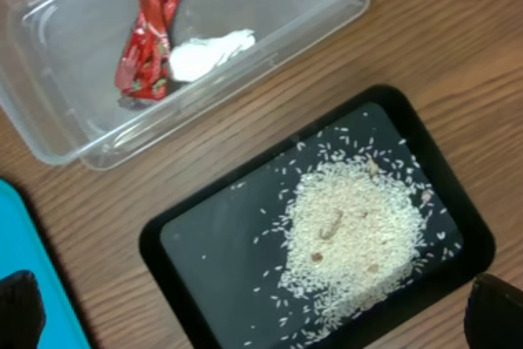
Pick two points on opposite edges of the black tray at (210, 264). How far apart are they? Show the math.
Real size ≈ 28.1 cm
Opposite edges: (184, 328), (447, 168)
Apparent size = sqrt((447 - 184)^2 + (328 - 168)^2) = 308 px
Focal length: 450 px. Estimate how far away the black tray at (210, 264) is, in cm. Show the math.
Depth = focal length * real size / apparent size = 450 * 28.1 / 308 = 41.1 cm
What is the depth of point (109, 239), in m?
0.426
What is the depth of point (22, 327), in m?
0.088
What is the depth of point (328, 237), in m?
0.420
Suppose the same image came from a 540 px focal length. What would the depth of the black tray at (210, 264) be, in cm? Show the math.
Depth = focal length * real size / apparent size = 540 * 28.1 / 308 = 49.3 cm
